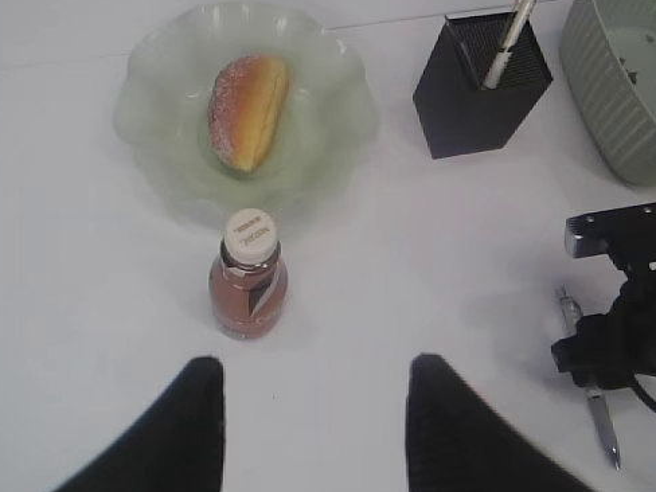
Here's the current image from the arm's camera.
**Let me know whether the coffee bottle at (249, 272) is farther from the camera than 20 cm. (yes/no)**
yes

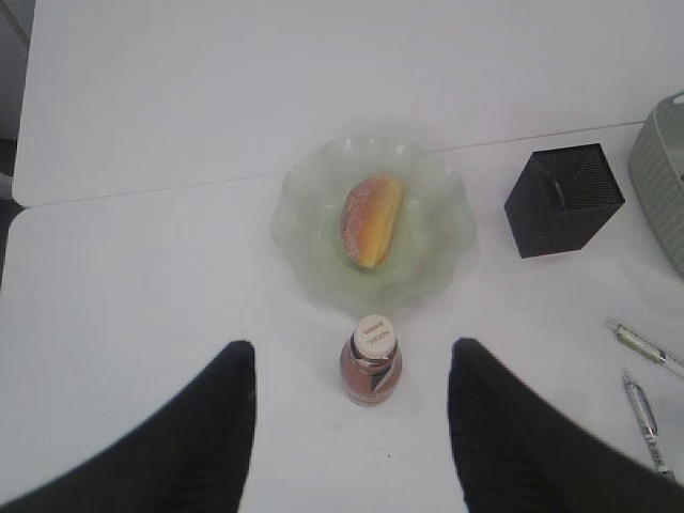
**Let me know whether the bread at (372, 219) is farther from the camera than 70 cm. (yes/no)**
no

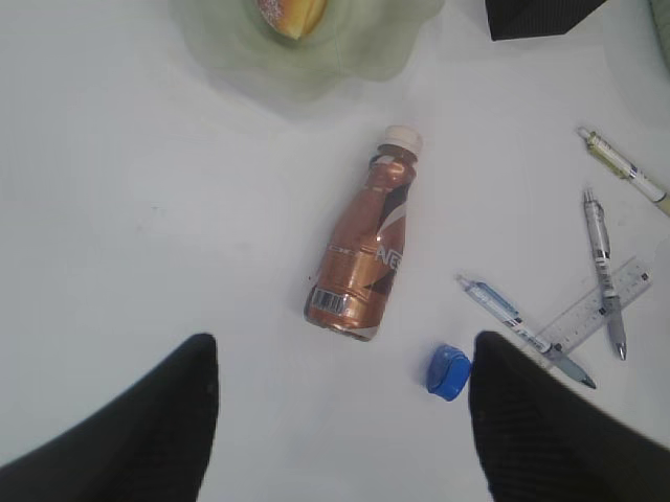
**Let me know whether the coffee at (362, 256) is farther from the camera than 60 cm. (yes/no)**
no

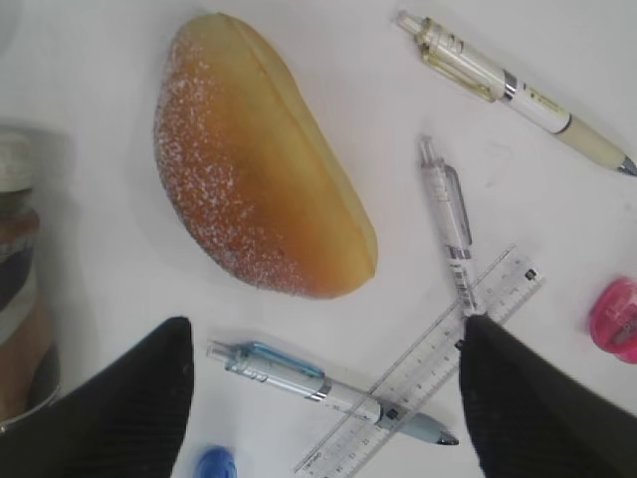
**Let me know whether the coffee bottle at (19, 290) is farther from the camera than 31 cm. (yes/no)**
no

